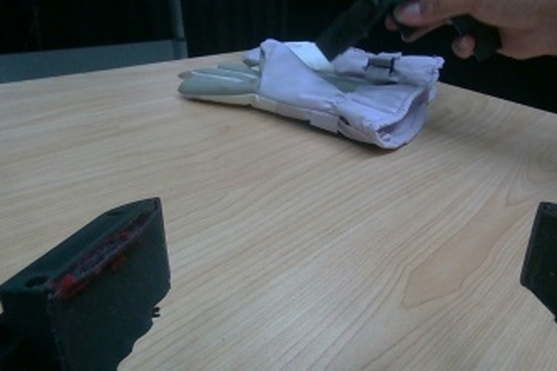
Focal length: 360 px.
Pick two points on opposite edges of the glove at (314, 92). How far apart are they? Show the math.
Real size ≈ 24.4 cm
Opposite edges: (189, 76), (426, 107)
Apparent size = sqrt((426 - 189)^2 + (107 - 76)^2) = 239 px
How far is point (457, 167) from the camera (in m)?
0.289
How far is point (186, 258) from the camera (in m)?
0.186
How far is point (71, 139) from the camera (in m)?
0.291
